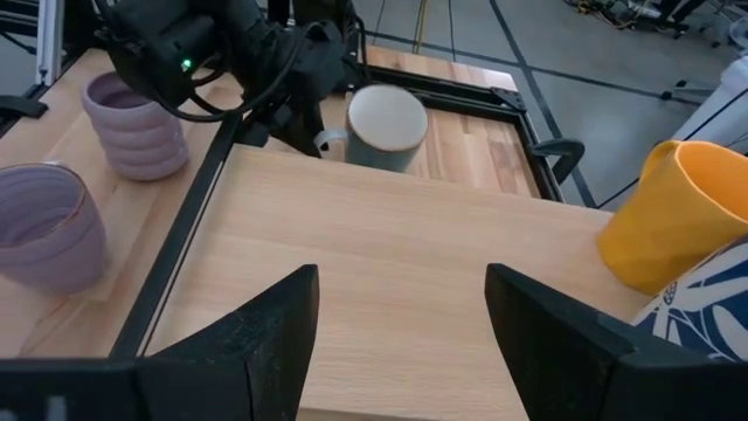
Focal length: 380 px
> Does the ribbed purple mug at x=53, y=237 need to be pushed right or left to be horizontally centred in the photo?
1. right
2. left
1
> Hey, can you tell whether the blue-patterned white mug at x=694, y=315 is left or right of the gripper in this picture?
1. left
2. right
2
> From what you can see on screen, is the ribbed purple mug at x=53, y=237 up or down from the blue-patterned white mug at x=694, y=315?
1. up
2. down
1
